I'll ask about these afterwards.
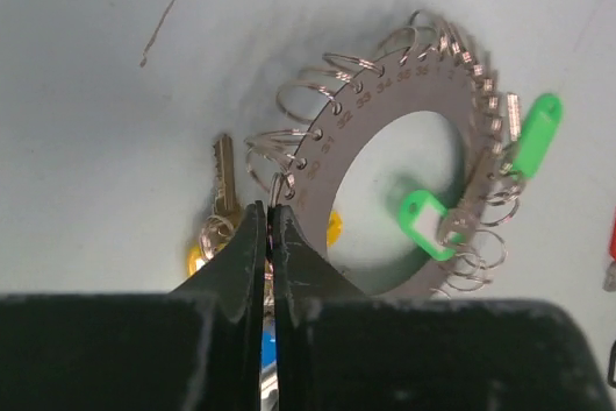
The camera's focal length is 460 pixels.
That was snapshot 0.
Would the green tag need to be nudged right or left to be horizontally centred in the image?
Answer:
Left
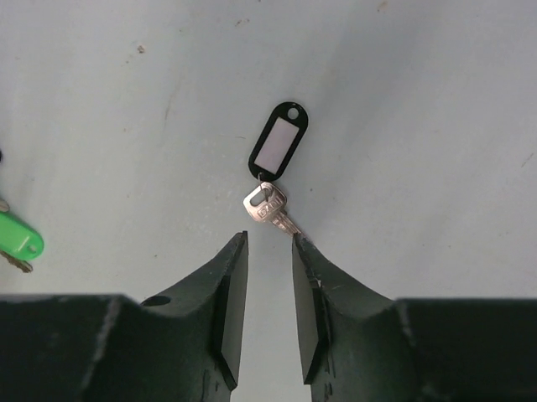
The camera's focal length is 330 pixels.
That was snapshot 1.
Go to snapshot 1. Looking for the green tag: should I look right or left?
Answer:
Left
